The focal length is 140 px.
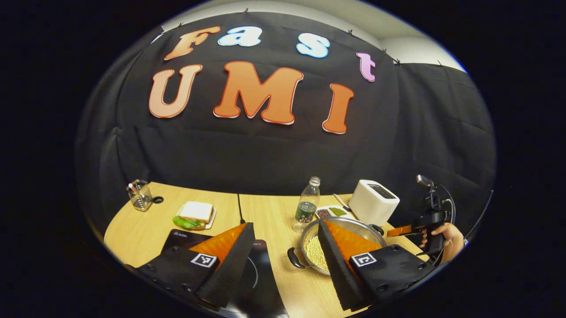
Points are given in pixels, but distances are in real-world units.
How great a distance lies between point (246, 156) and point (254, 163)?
6.0 cm

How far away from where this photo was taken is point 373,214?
0.467 meters

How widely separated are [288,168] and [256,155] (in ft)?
0.626

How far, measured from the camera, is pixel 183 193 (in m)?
0.584

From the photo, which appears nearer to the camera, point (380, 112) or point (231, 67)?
point (231, 67)

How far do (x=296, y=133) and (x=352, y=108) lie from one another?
1.315 ft

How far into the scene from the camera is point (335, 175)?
0.852m

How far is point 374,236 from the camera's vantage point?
0.361 meters

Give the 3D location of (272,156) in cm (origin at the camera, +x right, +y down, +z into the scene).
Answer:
(-5.4, -3.0, 72.7)

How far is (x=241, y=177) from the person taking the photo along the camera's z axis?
2.439 feet

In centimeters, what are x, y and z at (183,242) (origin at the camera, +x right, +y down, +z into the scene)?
(-29.0, 26.9, 27.0)

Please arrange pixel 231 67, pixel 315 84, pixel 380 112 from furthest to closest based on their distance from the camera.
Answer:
pixel 380 112 > pixel 315 84 > pixel 231 67

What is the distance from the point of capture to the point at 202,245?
86 millimetres

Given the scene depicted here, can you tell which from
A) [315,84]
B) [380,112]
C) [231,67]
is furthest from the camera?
[380,112]

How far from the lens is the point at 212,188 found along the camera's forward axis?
738mm

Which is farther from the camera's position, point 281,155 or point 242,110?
point 281,155

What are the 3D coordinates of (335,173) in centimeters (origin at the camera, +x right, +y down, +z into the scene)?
(33.0, 9.0, 84.6)

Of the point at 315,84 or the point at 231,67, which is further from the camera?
the point at 315,84

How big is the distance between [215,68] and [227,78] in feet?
0.361

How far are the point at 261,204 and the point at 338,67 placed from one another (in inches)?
39.20

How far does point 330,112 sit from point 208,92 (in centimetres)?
64.5

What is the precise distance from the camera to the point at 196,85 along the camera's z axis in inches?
20.20

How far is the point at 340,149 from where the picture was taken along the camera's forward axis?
2.589 feet
